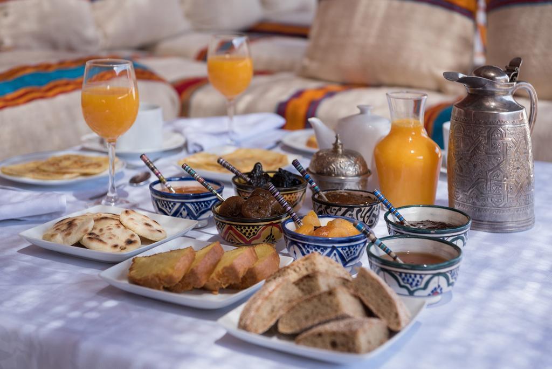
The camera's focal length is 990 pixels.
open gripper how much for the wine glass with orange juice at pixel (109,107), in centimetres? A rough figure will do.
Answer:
9 centimetres
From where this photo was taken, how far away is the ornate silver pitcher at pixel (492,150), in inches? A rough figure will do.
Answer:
53 inches
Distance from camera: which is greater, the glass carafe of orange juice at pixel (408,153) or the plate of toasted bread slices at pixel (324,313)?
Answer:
the glass carafe of orange juice
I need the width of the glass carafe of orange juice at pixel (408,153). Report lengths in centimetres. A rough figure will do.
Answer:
10 centimetres
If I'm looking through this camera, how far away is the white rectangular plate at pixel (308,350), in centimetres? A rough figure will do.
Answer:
102 centimetres
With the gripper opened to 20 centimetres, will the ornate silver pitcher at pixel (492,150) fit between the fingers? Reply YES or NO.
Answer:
YES
